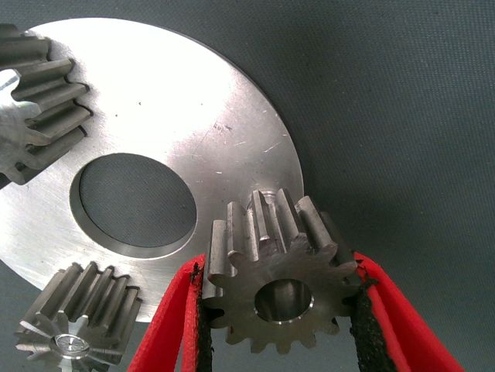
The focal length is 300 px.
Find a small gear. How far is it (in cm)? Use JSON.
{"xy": [42, 118], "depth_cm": 8.7}
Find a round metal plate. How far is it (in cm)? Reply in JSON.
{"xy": [168, 102], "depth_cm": 9.9}
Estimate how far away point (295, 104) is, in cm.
10.8
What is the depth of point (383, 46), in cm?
10.0
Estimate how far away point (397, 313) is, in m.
0.07
